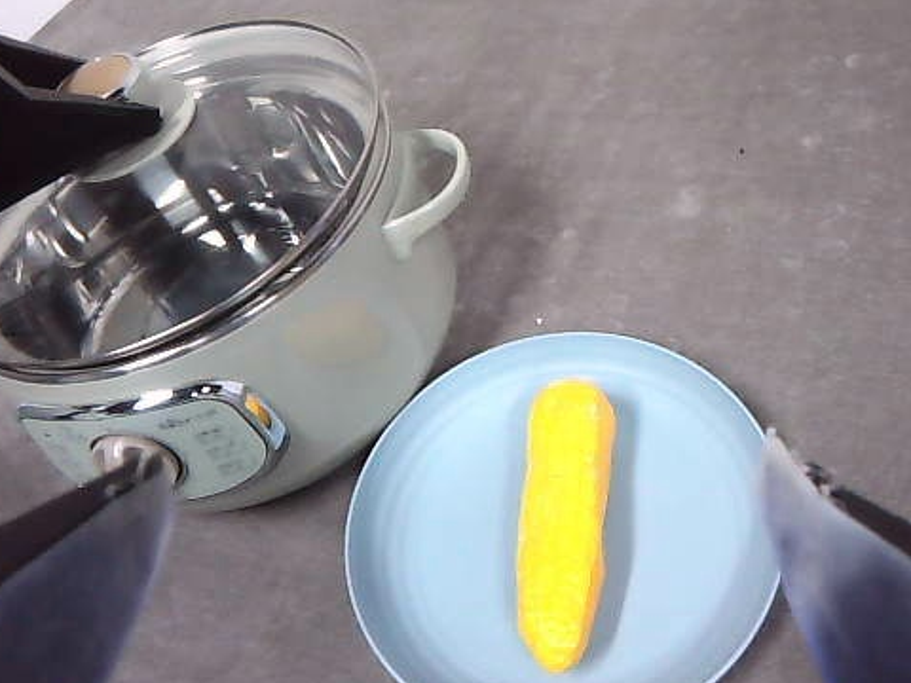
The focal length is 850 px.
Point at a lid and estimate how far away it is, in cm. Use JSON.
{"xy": [160, 238], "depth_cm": 52.2}
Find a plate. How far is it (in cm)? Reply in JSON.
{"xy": [429, 545], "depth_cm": 41.2}
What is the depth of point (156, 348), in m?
0.360
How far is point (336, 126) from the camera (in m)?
0.471
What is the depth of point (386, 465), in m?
0.432
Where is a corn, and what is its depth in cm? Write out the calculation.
Location: (560, 564)
Endpoints: (551, 670), (574, 381)
Size in the image = sqrt((574 - 551)**2 + (670 - 381)**2) = 290 px
Actual size ~ 12.9 cm
Depth = focal length * actual size / size in the image = 850 * 12.9 / 290 = 37.8 cm
